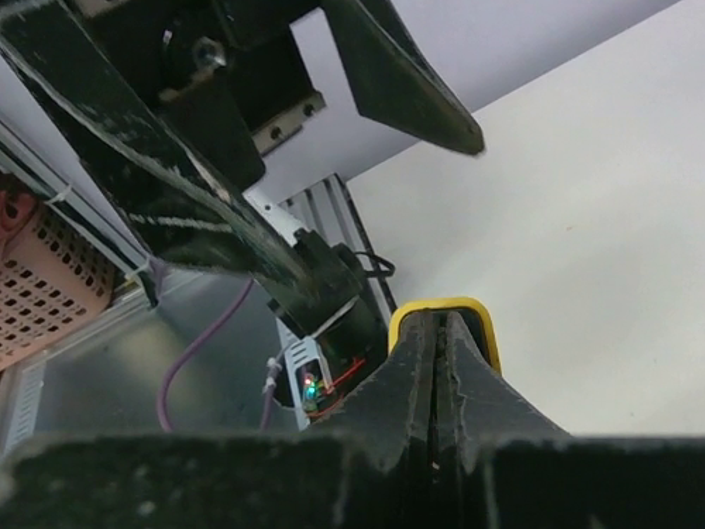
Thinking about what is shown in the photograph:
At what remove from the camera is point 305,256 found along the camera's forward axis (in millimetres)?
550

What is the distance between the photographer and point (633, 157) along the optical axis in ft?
2.10

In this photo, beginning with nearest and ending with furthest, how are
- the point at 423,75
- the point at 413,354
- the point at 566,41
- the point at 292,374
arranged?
the point at 413,354, the point at 423,75, the point at 292,374, the point at 566,41

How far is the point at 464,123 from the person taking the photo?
0.23 metres

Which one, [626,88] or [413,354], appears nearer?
[413,354]

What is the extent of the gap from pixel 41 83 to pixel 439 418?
16.1cm

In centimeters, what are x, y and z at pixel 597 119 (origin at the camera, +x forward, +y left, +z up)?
(70.6, -29.9, 17.8)

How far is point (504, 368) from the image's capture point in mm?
551

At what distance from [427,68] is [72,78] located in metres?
0.12

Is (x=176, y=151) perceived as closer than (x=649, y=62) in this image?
Yes

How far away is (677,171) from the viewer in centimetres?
59.8

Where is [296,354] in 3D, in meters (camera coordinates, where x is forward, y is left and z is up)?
(0.682, 0.057, -0.098)

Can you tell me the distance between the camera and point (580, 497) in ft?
0.10

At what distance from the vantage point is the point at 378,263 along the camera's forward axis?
710mm

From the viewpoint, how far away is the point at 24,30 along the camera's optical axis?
0.18 m

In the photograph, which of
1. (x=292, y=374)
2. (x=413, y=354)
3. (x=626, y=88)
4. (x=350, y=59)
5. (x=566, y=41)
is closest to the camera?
(x=413, y=354)

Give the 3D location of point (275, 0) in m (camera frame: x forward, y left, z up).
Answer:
(0.241, 0.029, 0.102)

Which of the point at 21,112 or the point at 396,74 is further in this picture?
the point at 21,112

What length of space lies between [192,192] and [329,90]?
0.64 m

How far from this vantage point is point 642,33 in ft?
2.55

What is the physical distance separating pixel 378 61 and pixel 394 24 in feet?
0.05

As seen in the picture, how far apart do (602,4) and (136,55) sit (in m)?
0.77

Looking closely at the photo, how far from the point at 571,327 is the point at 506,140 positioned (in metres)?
0.31
